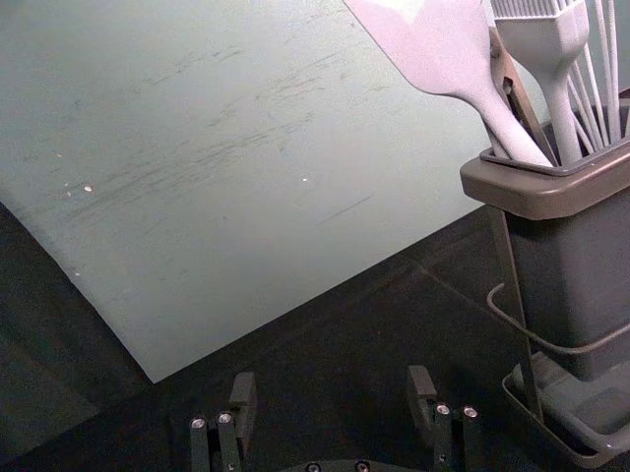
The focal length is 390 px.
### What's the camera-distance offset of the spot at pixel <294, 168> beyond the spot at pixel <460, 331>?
22.5 centimetres, approximately.

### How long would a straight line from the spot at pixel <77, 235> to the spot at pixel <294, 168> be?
Somewhere around 37.7 centimetres.

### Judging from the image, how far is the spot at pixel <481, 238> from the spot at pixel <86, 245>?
Around 63.7 centimetres, point to point.

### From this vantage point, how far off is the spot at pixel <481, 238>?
60.4 centimetres from the camera.

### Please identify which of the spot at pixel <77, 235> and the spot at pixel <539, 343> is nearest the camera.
Looks like the spot at pixel <539, 343>.

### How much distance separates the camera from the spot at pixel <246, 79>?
It's 63.5 centimetres away.

